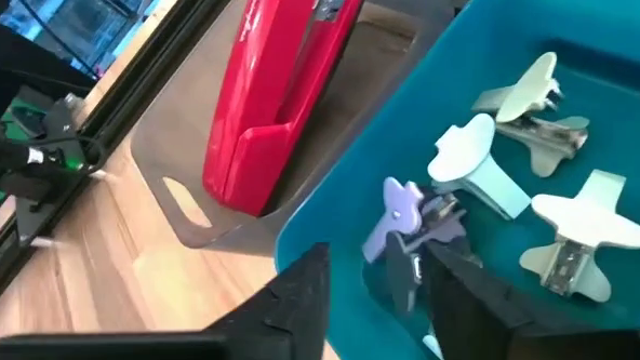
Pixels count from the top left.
Question: For alignment with the red stapler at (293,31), what lateral step should the arm take in mm? Roughly is fine. Answer in a sentence.
Answer: To line the gripper up with the red stapler, it needs to move 44 millimeters to the left.

Question: From the wrist camera, does the blue bin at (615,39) show up left or right of the gripper? Answer in a sentence.
Answer: To line up with the blue bin, the gripper must shift right.

Question: How far must you still advance to be level with the blue bin in mm? Roughly is fine. Answer in a sentence.
Answer: Along the tool axis, the blue bin sits beyond the tool tip by 77 millimeters.

